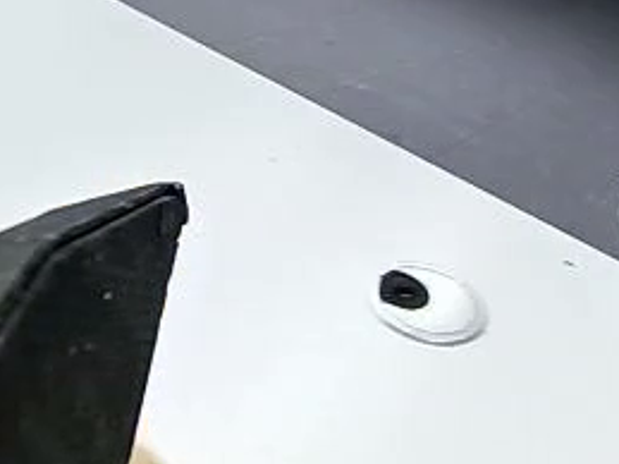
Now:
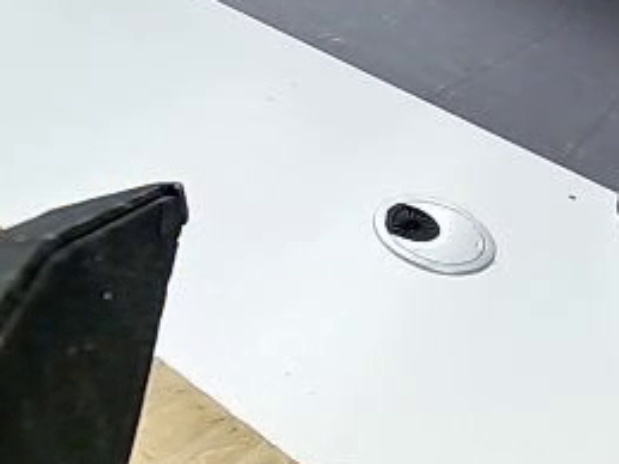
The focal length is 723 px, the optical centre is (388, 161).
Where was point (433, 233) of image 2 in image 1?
[424, 301]
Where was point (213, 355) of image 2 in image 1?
[190, 429]
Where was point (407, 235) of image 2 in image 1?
[398, 303]
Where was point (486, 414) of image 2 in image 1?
out of view
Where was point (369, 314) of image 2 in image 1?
[352, 387]
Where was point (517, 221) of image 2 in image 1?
[511, 291]
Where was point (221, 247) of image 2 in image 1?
[211, 315]
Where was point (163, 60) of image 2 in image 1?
[173, 122]
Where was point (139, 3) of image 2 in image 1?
[156, 64]
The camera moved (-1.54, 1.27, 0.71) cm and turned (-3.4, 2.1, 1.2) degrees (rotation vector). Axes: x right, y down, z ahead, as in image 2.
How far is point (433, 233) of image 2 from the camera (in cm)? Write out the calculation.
Match in image 1: (424, 301)
Lens distortion: small
Corrected for the turn = (424, 301) rotated by (3.4, -2.1, -1.2) degrees = (400, 256)
Disparity in x = 400 - 433 = -33 px
Pixels from centre = 400 - 388 = 12 px
Depth = (focal length * move right - pixels from centre * move ahead) / disparity = (723 * (-1.54) - 12 * 0.71) / (-33) = (-1113.42 - 8.52) / (-33) = -1121.94 / (-33) = 34.0 cm
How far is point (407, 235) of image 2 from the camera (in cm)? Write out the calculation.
Match in image 1: (398, 303)
Lens distortion: small
Corrected for the turn = (398, 303) rotated by (3.4, -2.1, -1.2) degrees = (374, 259)
Disparity in x = 374 - 407 = -33 px
Pixels from centre = 374 - 388 = -14 px
Depth = (focal length * move right - pixels from centre * move ahead) / disparity = (723 * (-1.54) - (-14) * 0.71) / (-33) = (-1113.42 - (-9.94)) / (-33) = -1103.48 / (-33) = 33.4 cm
